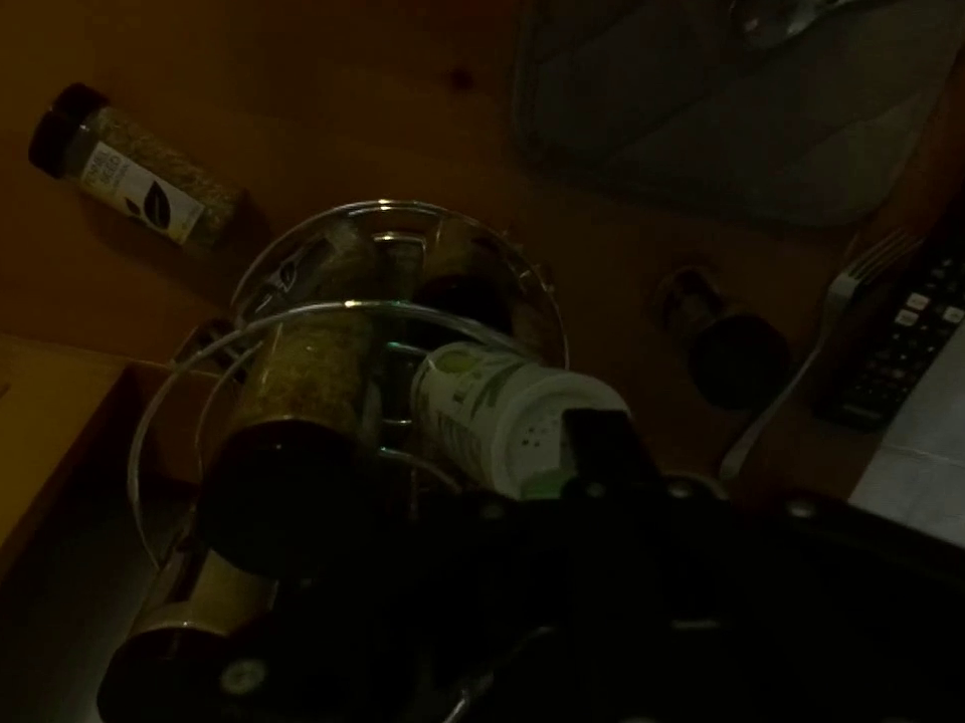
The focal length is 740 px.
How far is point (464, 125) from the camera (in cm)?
37.3
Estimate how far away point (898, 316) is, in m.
0.406
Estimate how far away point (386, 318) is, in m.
0.265
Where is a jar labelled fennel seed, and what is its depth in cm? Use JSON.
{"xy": [93, 147], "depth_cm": 33.3}
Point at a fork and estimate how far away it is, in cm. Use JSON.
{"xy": [902, 242], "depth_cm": 40.5}
